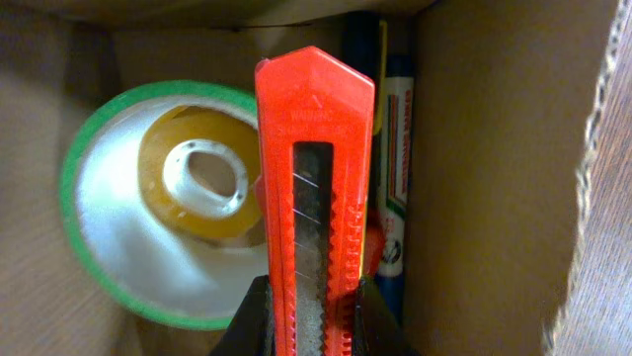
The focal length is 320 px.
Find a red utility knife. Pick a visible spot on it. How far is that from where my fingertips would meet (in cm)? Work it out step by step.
Where the fingertips would meet: at (313, 292), depth ≈ 9.5 cm
Red utility knife: at (314, 94), depth ≈ 6.6 cm
Forward = object depth − fingertip depth = 6.6 − 9.5 = -2.9 cm
Right of the fingertips ≈ 0.1 cm
Down from the fingertips ≈ -5.1 cm
Total distance = √(forward² + right² + down²) = √((-2.9)² + 0.1² + (-5.1)²) = 5.9 cm
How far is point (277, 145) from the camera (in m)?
0.070
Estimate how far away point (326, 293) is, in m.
0.084
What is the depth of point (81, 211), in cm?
11.1
